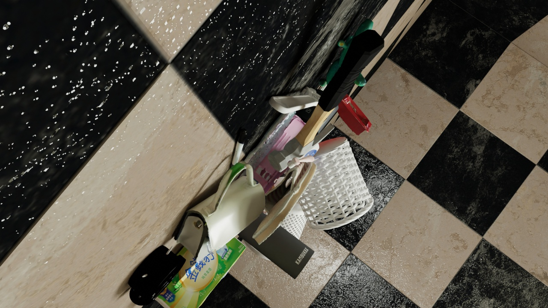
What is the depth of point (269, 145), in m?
0.761
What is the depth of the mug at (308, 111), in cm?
90.8
